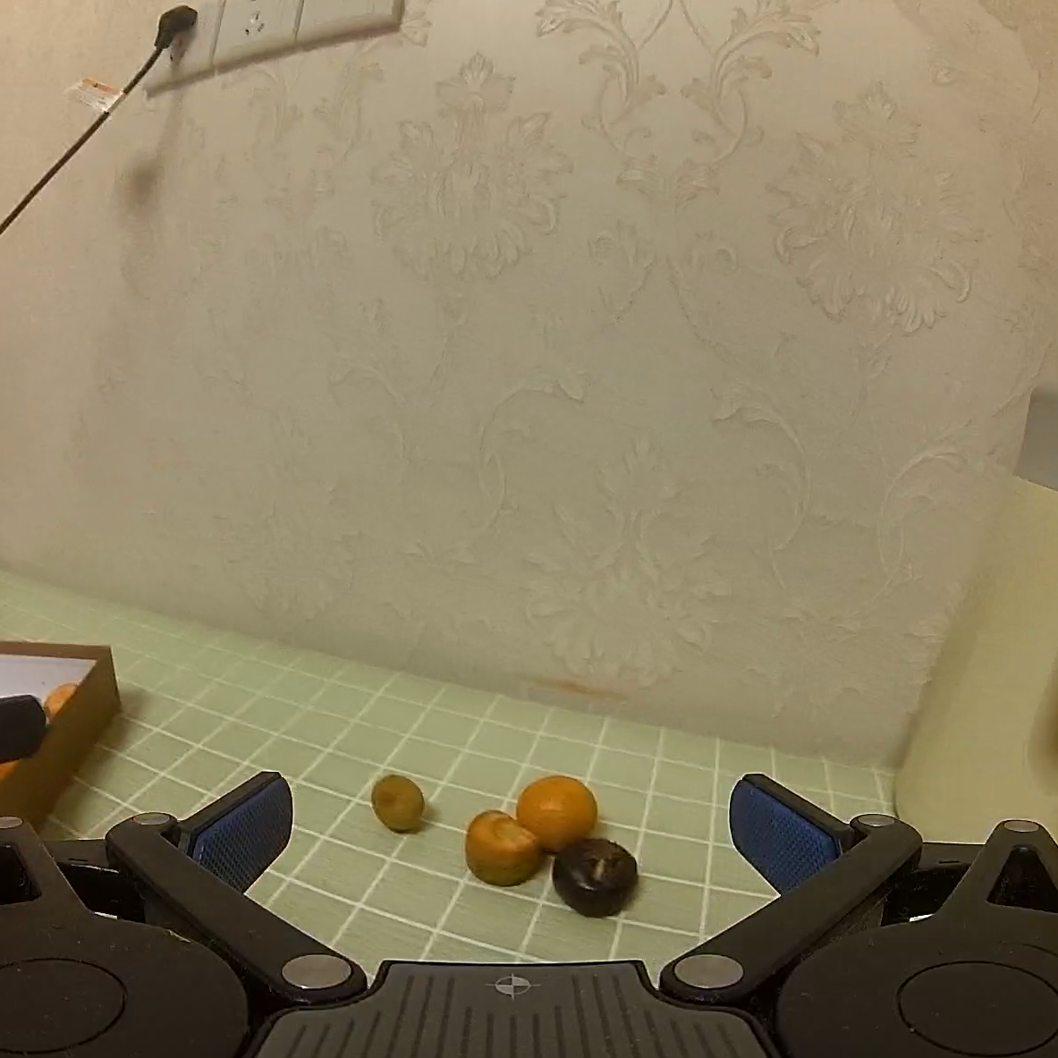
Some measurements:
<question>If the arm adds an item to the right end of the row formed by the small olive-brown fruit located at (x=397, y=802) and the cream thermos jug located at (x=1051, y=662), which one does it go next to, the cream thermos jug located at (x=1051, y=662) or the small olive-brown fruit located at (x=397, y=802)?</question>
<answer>the cream thermos jug</answer>
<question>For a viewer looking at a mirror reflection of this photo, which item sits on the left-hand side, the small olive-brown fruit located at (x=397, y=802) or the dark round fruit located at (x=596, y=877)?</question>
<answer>the dark round fruit</answer>
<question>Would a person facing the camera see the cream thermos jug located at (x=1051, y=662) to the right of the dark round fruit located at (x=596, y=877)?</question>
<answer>no</answer>
